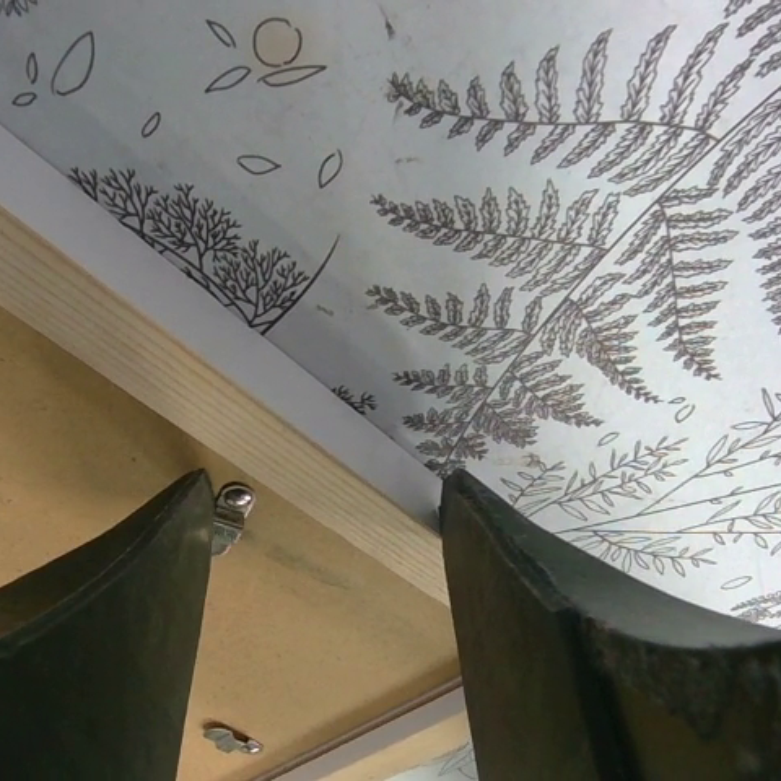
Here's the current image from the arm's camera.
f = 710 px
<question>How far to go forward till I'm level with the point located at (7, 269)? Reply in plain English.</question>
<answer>Looking down the gripper's axis, the fingertips are behind the point located at (7, 269) by 0.7 centimeters.</answer>
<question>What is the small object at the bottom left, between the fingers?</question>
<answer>a metal turn clip</answer>
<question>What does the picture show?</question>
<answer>Two dark gripper fingers are over the back of a wooden frame with metal clips, which lies on a white surface printed with ferns and leaves.</answer>
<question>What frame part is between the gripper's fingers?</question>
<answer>part of the frame's wooden edge</answer>
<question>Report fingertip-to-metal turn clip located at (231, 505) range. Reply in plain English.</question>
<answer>Measured from the fingertips, the metal turn clip located at (231, 505) is 2.1 centimeters away.</answer>
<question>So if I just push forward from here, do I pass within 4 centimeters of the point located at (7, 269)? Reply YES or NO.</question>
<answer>NO.</answer>
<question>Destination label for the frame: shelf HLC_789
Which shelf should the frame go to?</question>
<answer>The frame should go to shelf HLC_789.</answer>
